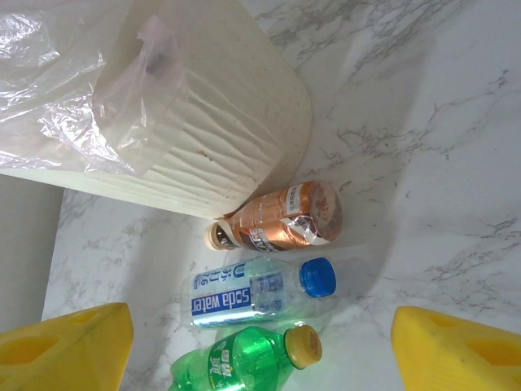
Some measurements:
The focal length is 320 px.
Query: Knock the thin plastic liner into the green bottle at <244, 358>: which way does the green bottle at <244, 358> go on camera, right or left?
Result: right
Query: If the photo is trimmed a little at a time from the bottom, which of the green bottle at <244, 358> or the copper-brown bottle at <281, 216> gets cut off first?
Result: the green bottle
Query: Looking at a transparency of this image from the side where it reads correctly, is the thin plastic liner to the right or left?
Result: left
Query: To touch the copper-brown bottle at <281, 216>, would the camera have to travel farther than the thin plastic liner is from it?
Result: yes
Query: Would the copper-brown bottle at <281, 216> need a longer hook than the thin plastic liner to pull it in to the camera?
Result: yes
